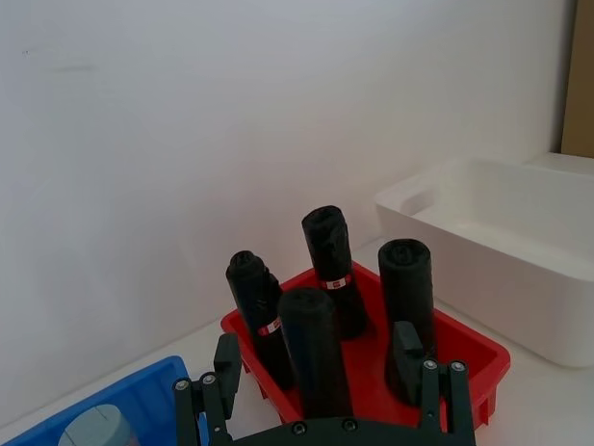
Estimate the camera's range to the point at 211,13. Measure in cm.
42.0 centimetres
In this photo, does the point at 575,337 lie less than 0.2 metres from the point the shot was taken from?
Nope
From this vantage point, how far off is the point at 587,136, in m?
0.728 metres
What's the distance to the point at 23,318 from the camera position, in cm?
41.4 centimetres
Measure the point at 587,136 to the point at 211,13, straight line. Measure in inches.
29.0 inches
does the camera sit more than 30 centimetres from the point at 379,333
Yep
